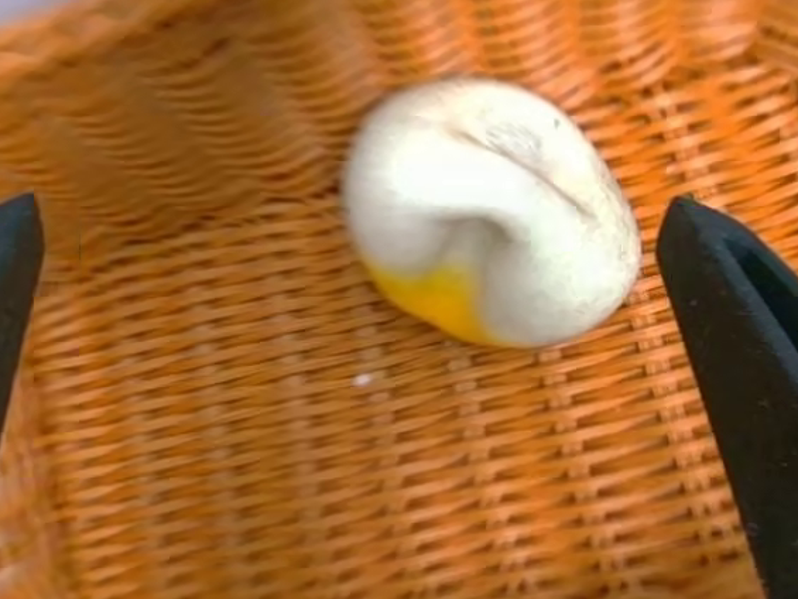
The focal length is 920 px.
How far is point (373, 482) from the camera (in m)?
0.25
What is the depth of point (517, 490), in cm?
23.6
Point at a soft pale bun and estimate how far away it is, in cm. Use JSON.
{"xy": [490, 209], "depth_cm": 19.1}
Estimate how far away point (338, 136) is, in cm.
24.4
